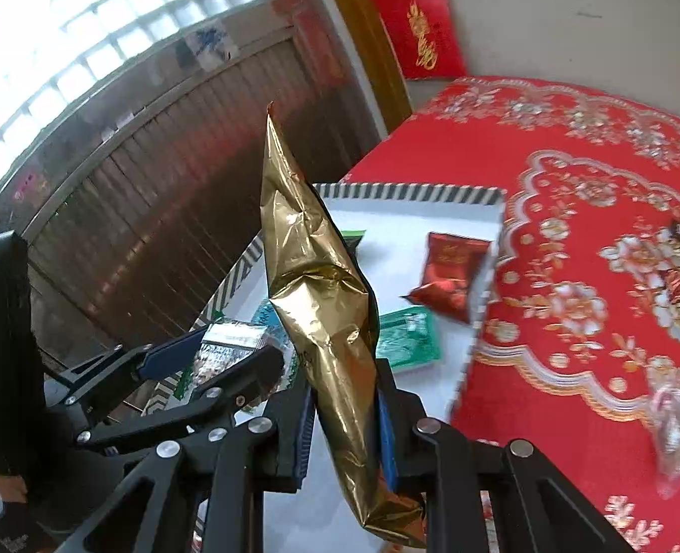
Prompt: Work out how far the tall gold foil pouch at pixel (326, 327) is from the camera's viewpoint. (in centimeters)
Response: 10.1 cm

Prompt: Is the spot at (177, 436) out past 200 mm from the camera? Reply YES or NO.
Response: NO

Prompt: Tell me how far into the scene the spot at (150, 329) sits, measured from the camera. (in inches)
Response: 17.8 in

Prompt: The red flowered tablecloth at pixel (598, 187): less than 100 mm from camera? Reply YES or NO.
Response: NO

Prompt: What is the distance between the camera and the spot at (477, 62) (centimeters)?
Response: 48.7 cm

